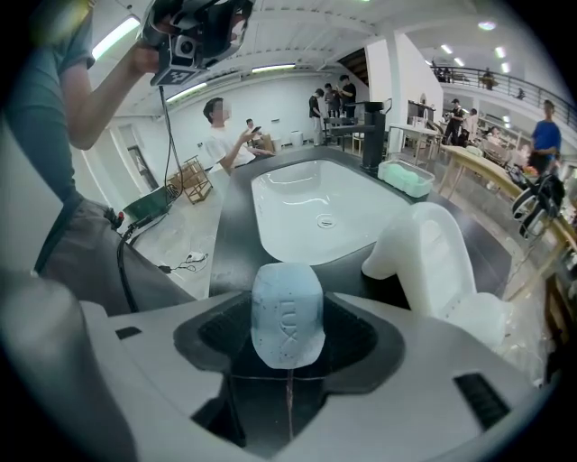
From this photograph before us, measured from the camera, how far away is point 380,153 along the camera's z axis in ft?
0.96

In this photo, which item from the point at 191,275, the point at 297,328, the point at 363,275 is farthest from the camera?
the point at 191,275

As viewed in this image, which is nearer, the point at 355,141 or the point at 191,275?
the point at 191,275

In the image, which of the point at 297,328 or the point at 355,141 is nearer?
the point at 297,328

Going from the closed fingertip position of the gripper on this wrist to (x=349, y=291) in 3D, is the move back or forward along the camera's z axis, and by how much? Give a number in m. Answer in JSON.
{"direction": "forward", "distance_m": 0.020}

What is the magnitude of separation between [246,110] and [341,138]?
127.64 inches

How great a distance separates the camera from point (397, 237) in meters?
0.09

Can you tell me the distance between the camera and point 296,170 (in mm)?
495

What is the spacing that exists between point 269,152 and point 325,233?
142.0 centimetres

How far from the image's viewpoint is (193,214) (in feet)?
6.83

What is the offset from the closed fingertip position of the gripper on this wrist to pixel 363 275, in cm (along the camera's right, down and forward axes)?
(8.9, 0.2, 2.8)

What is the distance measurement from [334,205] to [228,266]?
0.39 metres

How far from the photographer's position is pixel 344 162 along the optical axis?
412 mm

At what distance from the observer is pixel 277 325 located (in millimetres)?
74

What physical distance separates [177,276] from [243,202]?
5.011ft

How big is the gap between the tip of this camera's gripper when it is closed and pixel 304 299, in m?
0.03

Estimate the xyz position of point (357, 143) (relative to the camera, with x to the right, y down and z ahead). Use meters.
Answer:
(1.619, -1.991, 2.740)

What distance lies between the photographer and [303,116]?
4.08 m

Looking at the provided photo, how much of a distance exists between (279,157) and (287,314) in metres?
0.64

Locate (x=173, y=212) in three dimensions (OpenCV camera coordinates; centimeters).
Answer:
(-257.8, -31.1, 241.3)

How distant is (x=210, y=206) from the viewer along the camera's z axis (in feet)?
7.02

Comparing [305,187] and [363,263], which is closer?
[363,263]

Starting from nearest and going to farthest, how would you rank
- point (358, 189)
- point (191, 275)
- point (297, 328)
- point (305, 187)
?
point (297, 328), point (358, 189), point (305, 187), point (191, 275)

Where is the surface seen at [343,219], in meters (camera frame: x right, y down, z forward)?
(0.167, -0.021, 0.401)

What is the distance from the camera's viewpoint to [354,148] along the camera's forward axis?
2.90 m

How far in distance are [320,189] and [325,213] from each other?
0.402 ft

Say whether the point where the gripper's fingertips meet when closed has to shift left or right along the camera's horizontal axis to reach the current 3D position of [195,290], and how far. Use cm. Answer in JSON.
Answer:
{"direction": "left", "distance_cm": 86.9}
